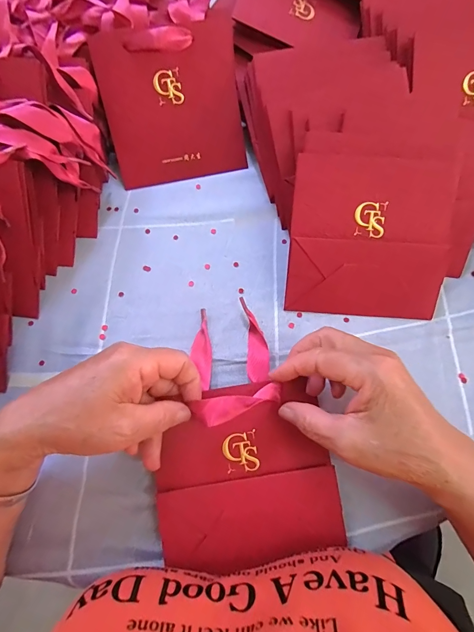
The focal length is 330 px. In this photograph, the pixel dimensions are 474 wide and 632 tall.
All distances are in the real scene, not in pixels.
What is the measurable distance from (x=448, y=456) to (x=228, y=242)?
258mm

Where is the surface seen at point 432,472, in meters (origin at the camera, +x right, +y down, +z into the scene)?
(0.117, 0.094, 0.198)

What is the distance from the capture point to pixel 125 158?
35.8 cm

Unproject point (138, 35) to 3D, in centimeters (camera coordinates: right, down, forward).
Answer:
(-9.6, -27.4, 32.2)

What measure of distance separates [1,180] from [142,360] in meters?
0.20

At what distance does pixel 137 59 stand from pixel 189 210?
15.2 centimetres

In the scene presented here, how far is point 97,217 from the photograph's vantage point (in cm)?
35.1

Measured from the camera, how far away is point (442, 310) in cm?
31.7

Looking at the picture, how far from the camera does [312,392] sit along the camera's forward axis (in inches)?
10.44

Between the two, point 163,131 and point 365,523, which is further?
point 163,131

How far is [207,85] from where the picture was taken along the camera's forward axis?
1.134 ft

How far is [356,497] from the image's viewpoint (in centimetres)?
26.1

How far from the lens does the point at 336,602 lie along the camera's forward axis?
192mm

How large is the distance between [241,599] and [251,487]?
67mm

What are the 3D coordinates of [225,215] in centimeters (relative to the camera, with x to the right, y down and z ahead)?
(-1.3, -10.9, 35.8)

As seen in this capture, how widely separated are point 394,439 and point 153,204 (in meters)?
0.32

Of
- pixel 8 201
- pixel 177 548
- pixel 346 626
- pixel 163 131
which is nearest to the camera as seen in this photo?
pixel 346 626

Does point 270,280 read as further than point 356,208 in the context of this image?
Yes

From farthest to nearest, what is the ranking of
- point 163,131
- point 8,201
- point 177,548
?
point 163,131 → point 8,201 → point 177,548

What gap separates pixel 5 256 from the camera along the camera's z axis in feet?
0.96

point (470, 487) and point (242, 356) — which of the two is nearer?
point (470, 487)

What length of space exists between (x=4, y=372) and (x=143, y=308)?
0.440 feet

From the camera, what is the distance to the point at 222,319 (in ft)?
1.04
